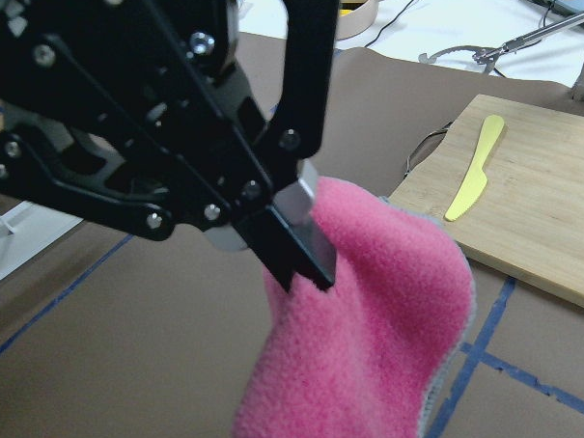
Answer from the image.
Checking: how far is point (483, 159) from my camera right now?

0.495 m

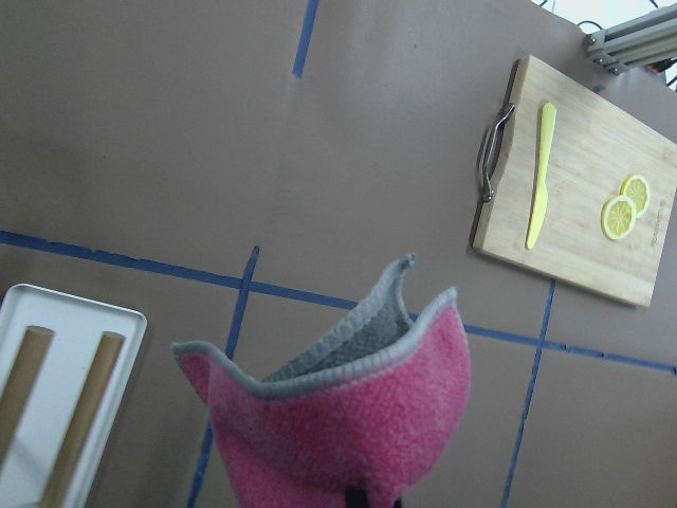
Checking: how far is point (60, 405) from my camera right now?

0.405 m

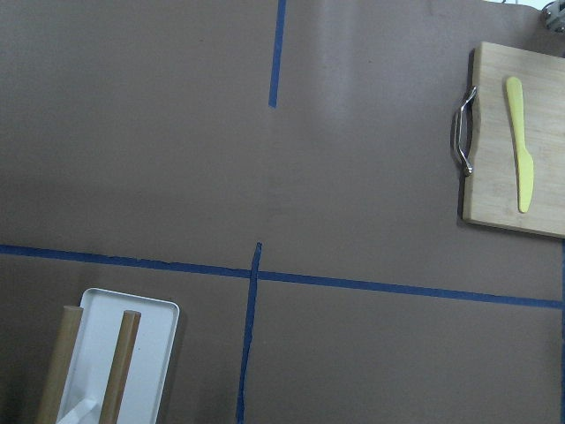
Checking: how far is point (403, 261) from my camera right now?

0.505 m

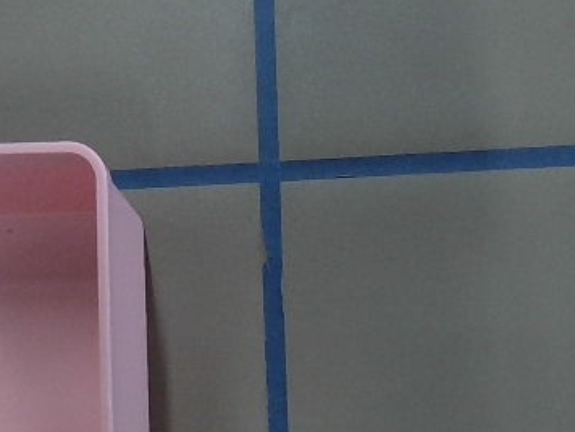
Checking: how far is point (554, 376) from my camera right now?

0.365 m

